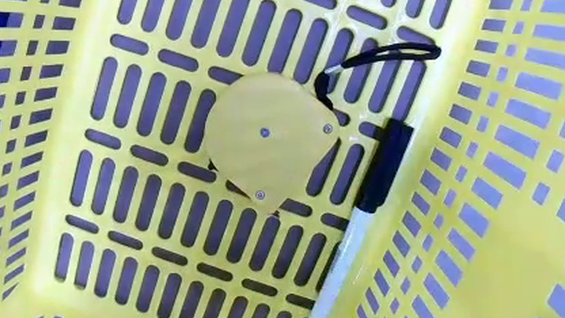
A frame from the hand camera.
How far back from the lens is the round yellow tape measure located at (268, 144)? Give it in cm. 23.3 centimeters or so.
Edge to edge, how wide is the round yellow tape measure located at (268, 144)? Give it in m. Just about 0.057 meters.
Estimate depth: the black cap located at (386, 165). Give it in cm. It's 24.4 centimeters away.
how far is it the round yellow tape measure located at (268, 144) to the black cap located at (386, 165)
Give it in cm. My estimate is 6.3 centimeters.
